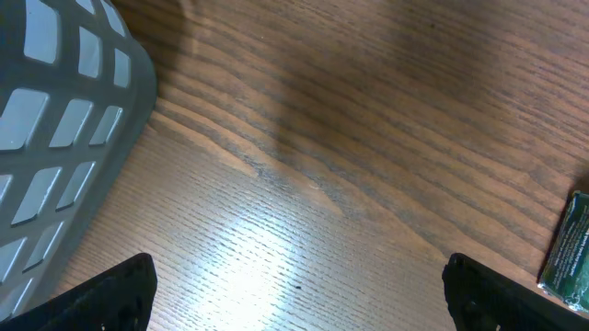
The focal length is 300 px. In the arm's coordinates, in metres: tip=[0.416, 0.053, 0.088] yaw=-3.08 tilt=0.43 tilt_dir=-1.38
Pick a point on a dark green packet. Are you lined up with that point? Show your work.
Dark green packet: pixel (563, 283)
Spot straight below the gripper: (305, 213)
Offset right in the image ≈ 0.150 m
Offset up in the image ≈ -0.035 m
Image right, in the arm's axes = (cos(yaw), sin(yaw)) = (cos(-3.08), sin(-3.08)) = (-0.998, -0.062)
Image up, in the arm's axes = (-sin(yaw), cos(yaw)) = (0.062, -0.998)
Move = offset right × image right + offset up × image up = 0.150 × (-0.998, -0.062) + (-0.035) × (0.062, -0.998) = (-0.152, 0.026) m
Target = tip + move = (0.416, 0.053) + (-0.152, 0.026) = (0.264, 0.079) m
Distance to move = √((-0.152)² + 0.026²) = 0.154 m
Lined up (within 0.02 m)? 0.154 ≥ 0.02, so no
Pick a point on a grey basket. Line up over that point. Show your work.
Grey basket: pixel (78, 74)
Spot straight below the gripper: (305, 213)
Offset right in the image ≈ -0.090 m
Offset up in the image ≈ 0.070 m
Image right, in the arm's axes = (cos(yaw), sin(yaw)) = (cos(-3.08), sin(-3.08)) = (-0.998, -0.062)
Image up, in the arm's axes = (-sin(yaw), cos(yaw)) = (0.062, -0.998)
Move = offset right × image right + offset up × image up = -0.090 × (-0.998, -0.062) + 0.070 × (0.062, -0.998) = (0.094, -0.064) m
Target = tip + move = (0.416, 0.053) + (0.094, -0.064) = (0.510, -0.011) m
Distance to move = √(0.094² + (-0.064)²) = 0.114 m
Already lined up (within 0.02 m)? 0.114 ≥ 0.02, so no
